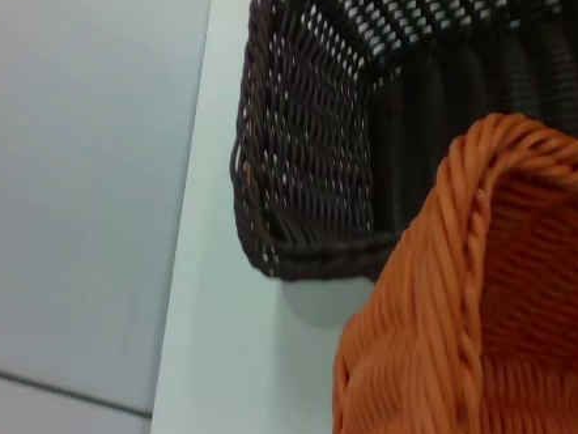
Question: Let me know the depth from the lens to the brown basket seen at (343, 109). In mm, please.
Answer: 501 millimeters

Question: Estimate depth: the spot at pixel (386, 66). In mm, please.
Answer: 528 millimeters

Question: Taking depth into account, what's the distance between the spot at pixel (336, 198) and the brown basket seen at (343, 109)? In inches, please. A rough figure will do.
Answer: 3 inches

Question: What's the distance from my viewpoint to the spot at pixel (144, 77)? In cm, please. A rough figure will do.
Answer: 56 centimeters

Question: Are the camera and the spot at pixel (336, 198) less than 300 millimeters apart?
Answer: nope

